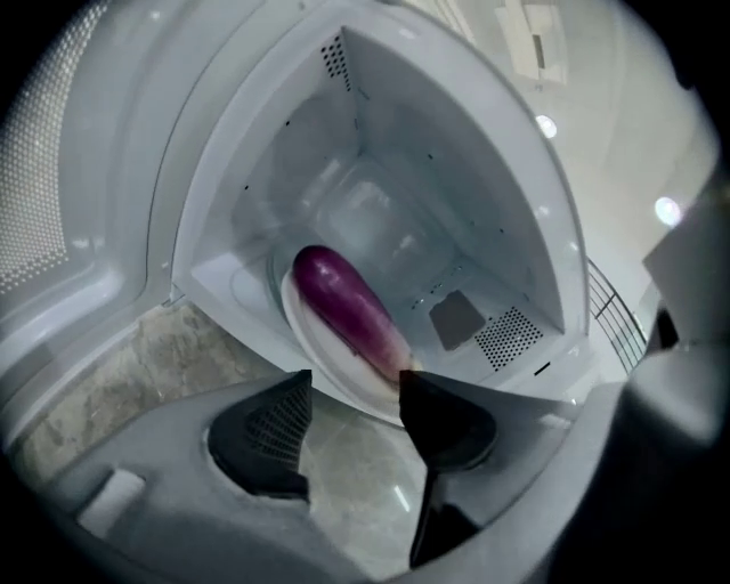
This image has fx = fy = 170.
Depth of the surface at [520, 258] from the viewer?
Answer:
The depth of the surface at [520, 258] is 15.0 centimeters.
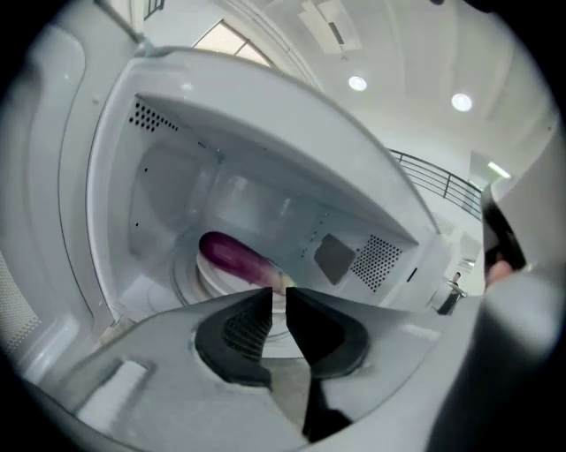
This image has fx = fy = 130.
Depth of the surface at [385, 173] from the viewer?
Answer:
The depth of the surface at [385, 173] is 7.7 centimeters.
